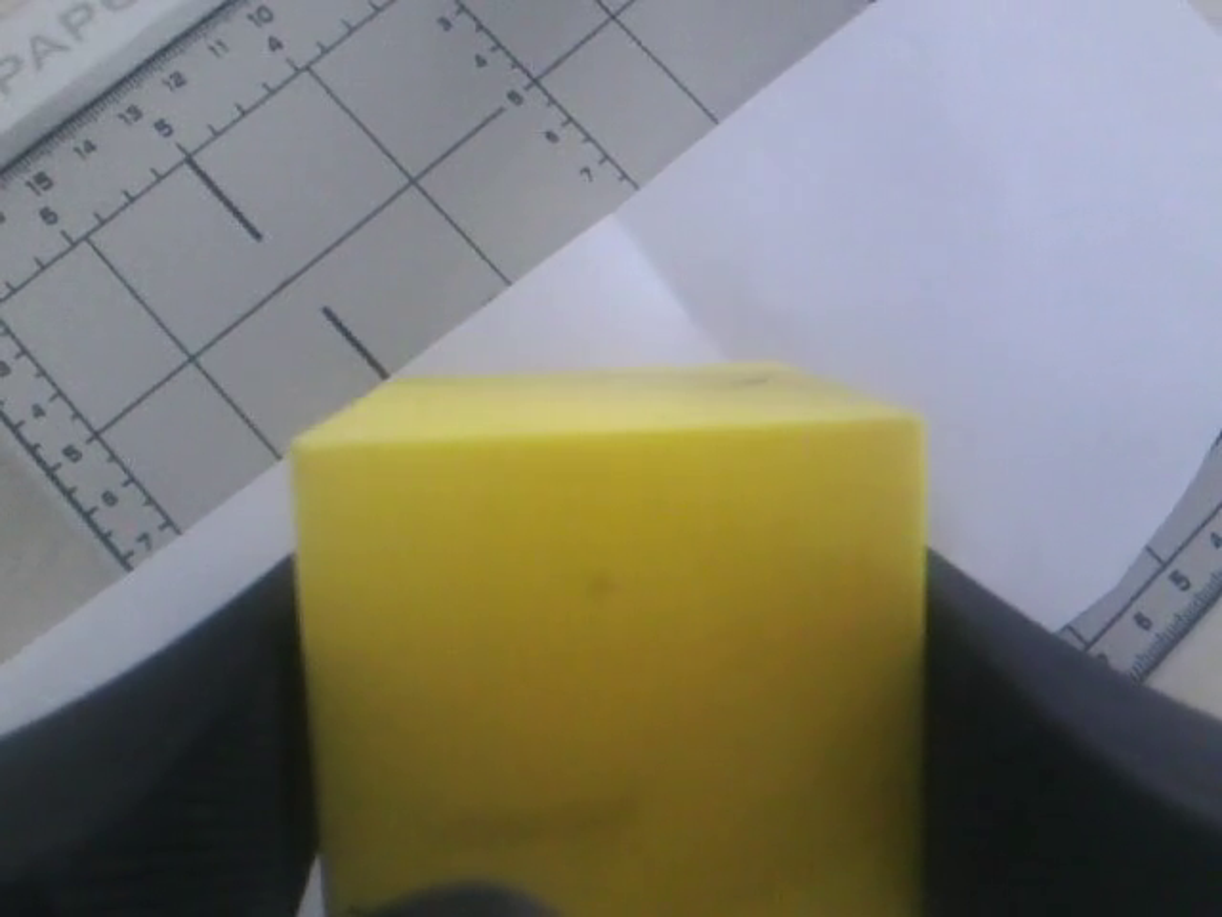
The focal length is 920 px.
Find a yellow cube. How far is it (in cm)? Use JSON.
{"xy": [613, 606], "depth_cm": 9.4}
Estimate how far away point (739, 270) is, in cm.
17.3
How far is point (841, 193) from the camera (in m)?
0.18
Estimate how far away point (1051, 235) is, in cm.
17.6
